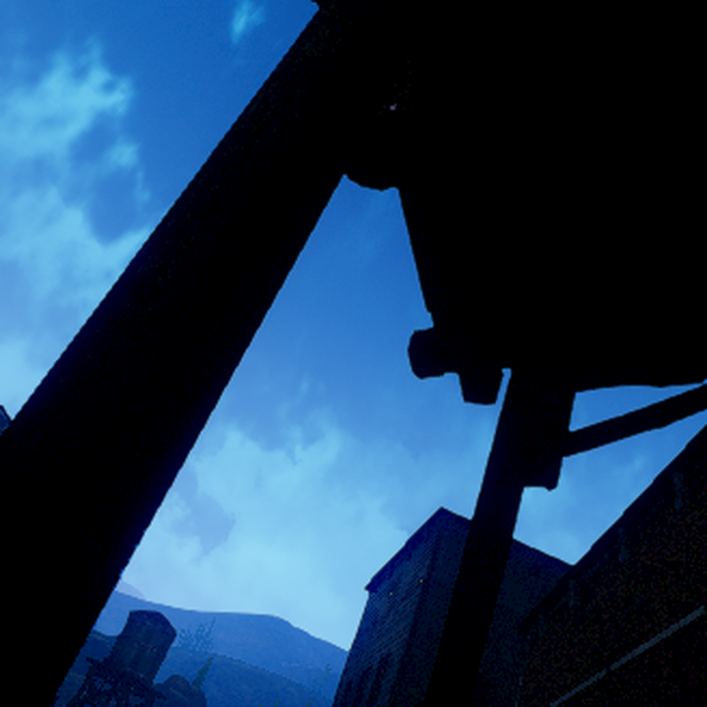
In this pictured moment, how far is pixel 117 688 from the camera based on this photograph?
29788 mm

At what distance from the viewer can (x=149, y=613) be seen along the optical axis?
3262 centimetres

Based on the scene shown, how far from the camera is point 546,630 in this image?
13.3 m

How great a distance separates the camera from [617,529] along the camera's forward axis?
1054 cm

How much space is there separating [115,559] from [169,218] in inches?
19.7

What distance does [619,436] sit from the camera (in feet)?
10.6

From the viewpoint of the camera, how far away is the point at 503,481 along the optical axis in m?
3.14

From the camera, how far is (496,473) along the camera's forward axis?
3177 millimetres

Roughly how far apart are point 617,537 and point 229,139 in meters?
11.0

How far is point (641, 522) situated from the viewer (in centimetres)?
1017

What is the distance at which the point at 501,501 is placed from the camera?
3.07 m

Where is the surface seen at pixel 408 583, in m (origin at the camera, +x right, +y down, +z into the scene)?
(1.68, 7.03, 20.88)

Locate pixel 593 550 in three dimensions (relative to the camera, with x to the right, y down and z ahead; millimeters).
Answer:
(3865, 3195, 11262)

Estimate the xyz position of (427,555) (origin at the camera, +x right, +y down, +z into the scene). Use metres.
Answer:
(2.17, 5.91, 20.08)
